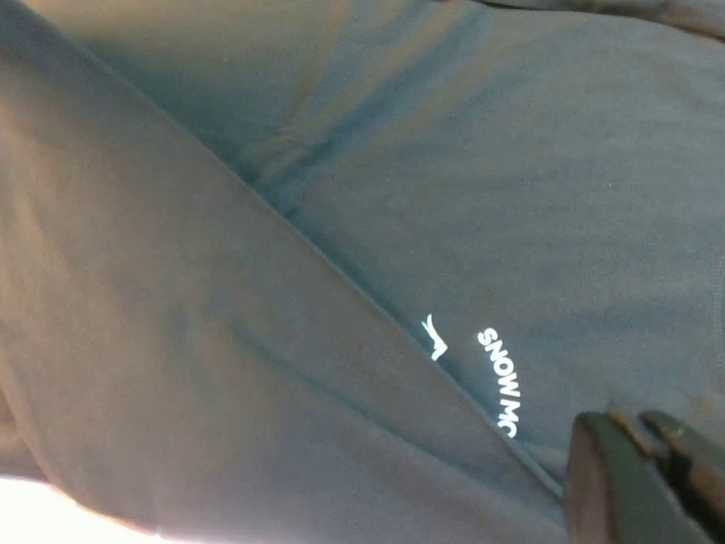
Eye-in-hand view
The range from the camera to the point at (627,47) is 40.6 cm.
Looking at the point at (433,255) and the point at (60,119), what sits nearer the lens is the point at (433,255).
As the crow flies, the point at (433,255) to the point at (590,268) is 8.0 cm.
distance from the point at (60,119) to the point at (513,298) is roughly 29.3 cm
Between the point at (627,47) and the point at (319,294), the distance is 23.4 cm.
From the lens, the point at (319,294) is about 36.3 cm away.
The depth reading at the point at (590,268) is 34.9 cm.
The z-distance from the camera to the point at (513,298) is 34.7 cm.
